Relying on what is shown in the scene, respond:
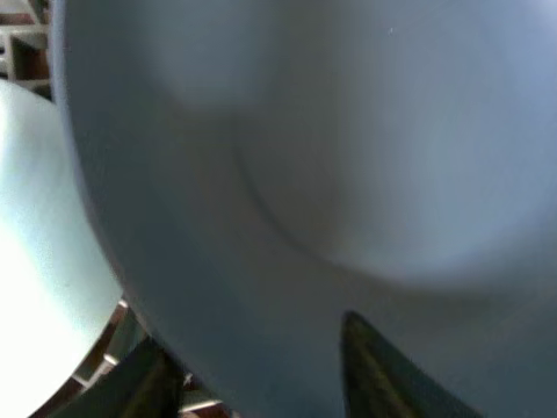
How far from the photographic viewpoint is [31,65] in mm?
184

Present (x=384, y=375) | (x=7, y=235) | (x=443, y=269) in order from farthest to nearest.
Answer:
(x=443, y=269)
(x=7, y=235)
(x=384, y=375)

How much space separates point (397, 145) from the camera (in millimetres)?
155

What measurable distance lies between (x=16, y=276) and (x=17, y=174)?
2.6cm

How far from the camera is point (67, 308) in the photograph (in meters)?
0.096

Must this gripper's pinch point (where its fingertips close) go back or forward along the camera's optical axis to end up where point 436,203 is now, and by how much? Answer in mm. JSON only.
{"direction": "forward", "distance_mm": 61}

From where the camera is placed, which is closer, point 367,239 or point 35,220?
point 35,220

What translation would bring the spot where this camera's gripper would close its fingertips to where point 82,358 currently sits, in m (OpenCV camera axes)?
(-0.047, 0.006, 0.004)

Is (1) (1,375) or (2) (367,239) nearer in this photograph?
(1) (1,375)

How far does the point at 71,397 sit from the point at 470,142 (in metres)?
0.218

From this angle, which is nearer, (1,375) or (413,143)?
(1,375)

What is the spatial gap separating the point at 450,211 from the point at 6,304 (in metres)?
0.153

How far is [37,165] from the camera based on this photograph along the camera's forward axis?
0.095 m

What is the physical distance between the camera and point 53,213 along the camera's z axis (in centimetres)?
9.5

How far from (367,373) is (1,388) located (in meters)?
0.088

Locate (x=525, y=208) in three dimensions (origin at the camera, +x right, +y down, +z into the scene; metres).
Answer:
(0.097, 0.000, 0.154)

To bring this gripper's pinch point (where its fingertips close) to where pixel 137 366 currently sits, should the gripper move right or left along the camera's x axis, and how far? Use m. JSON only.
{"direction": "left", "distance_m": 0.019}

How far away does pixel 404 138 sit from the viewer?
0.155 meters

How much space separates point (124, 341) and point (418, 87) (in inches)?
5.78

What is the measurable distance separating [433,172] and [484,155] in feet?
0.071

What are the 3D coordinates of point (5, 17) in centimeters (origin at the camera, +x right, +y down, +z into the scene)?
(-13.4, -9.4, 17.4)

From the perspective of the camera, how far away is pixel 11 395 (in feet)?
0.298

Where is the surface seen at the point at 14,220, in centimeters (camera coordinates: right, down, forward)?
(-6.5, 0.3, 8.8)

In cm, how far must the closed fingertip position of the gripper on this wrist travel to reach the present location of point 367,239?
7.3

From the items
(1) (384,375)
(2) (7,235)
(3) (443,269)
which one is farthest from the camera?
(3) (443,269)

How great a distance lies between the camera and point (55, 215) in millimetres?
95

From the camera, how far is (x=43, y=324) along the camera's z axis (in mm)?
92
